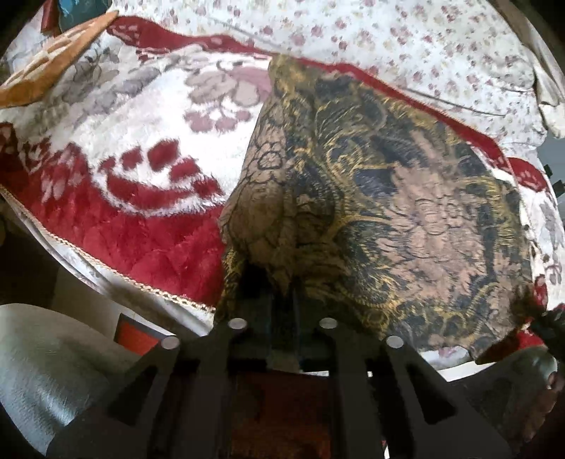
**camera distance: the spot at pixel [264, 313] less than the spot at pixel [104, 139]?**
yes

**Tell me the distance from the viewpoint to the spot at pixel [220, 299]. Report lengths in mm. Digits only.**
146

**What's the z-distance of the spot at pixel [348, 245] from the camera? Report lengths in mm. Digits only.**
140

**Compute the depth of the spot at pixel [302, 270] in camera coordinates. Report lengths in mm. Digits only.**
130

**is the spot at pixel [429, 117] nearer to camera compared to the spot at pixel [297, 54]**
yes

